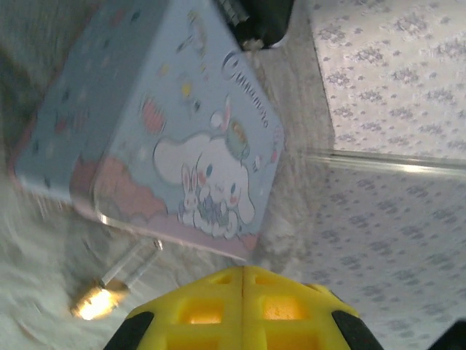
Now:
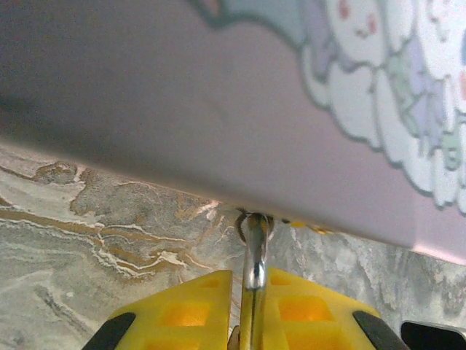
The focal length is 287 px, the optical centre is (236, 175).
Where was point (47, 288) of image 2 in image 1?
[86, 240]
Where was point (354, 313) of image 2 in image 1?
on the gripper
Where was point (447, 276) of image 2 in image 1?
[275, 249]
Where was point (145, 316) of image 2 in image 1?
on the gripper
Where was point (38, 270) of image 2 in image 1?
[84, 232]
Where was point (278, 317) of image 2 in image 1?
on the gripper
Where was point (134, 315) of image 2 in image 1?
on the gripper
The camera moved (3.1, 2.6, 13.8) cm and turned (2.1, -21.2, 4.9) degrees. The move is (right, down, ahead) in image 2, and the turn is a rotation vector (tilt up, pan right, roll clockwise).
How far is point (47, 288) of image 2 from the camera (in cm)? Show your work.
Same point in image 1: (86, 240)
Lens distortion: small
With the camera's turn undone = (86, 240) rotated by (-2.1, 21.2, -4.9) degrees = (209, 251)
Disparity in x = 209 - 47 = 162 px
Pixels from centre = 209 - 236 = -27 px
Depth = (focal length * move right - pixels from centre * move ahead) / disparity = (287 * 3.1 - (-27) * 13.8) / 162 = (889.7 - (-372.6)) / 162 = 1262.3 / 162 = 7.8 cm
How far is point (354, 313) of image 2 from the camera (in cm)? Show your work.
Same point in image 1: it moves with the camera, so can't triangulate
Depth by eye ≈ 6.1 cm
